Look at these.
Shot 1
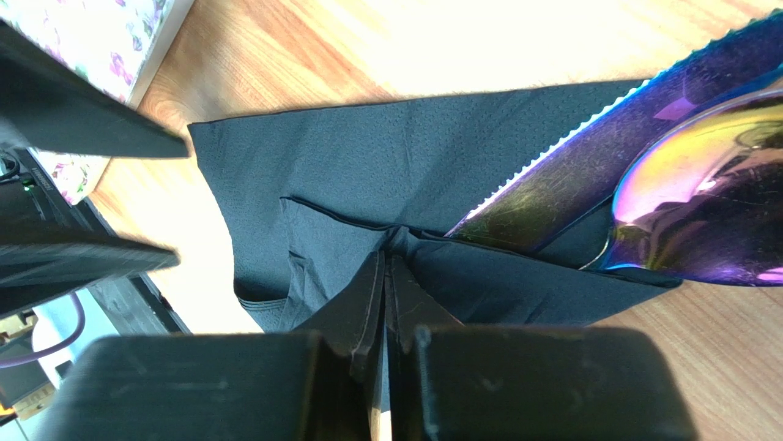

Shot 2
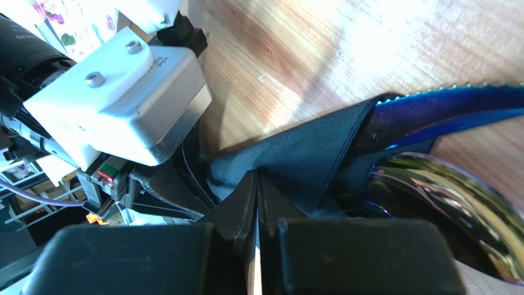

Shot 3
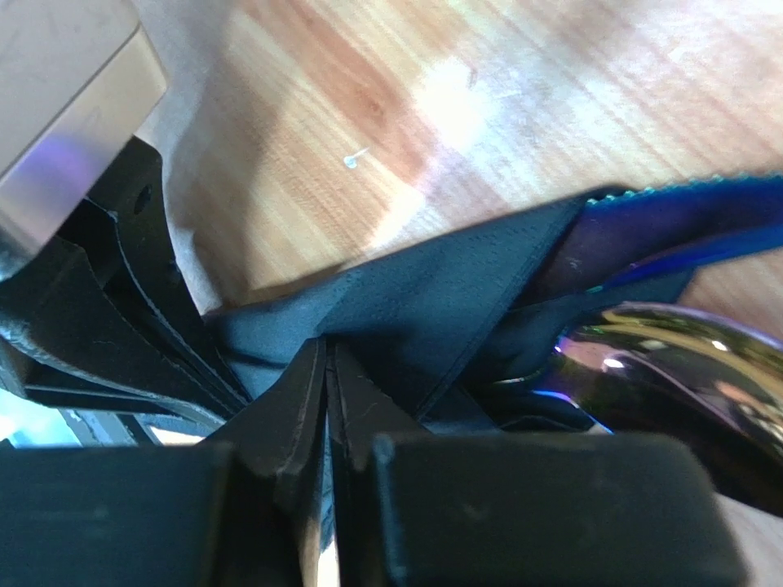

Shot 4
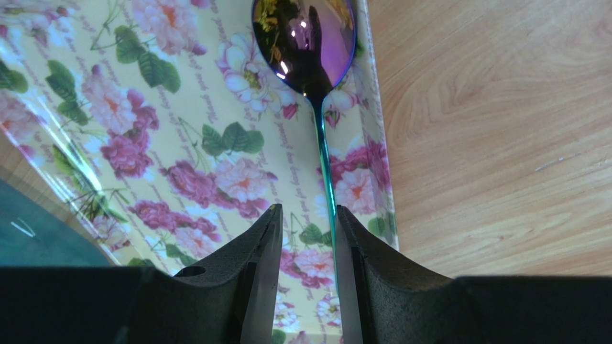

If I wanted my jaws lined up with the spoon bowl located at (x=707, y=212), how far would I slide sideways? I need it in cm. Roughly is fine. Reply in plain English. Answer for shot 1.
7 cm right to line up with the spoon bowl located at (x=707, y=212).
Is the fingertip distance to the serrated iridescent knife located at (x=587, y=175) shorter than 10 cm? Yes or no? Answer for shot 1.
yes
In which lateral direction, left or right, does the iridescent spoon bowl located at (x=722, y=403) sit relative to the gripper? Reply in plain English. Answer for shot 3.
The iridescent spoon bowl located at (x=722, y=403)? right.
